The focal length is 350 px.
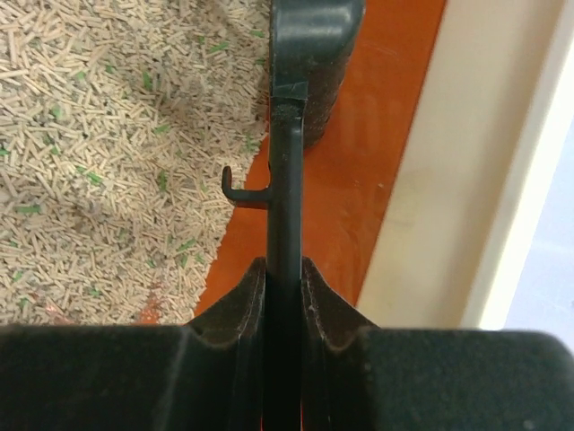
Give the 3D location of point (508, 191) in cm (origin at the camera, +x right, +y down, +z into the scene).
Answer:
(7.0, -0.9, 11.0)

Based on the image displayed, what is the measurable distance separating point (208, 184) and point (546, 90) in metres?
0.159

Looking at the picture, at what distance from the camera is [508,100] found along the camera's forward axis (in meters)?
0.121

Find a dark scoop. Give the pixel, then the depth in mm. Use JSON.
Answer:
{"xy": [314, 36], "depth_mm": 106}

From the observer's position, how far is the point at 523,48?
121 mm

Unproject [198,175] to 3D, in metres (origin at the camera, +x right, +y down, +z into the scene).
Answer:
(-0.050, -0.025, 0.197)

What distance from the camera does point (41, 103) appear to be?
14.2 cm

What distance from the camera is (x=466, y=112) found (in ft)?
0.442

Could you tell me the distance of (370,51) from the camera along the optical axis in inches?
7.10

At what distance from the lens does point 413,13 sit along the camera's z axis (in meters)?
0.167

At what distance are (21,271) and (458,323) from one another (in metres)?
0.178

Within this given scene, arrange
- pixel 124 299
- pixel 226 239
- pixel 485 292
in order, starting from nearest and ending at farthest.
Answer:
pixel 485 292
pixel 124 299
pixel 226 239

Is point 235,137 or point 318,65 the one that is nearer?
point 318,65

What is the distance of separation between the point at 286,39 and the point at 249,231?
0.401 ft

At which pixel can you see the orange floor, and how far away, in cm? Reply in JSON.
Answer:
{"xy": [368, 180], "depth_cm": 16.8}

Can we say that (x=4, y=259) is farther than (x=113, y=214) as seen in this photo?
No

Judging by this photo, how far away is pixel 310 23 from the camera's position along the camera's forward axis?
0.343 feet

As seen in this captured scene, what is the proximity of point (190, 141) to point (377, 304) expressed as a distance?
0.413ft

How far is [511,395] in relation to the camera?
3.1cm
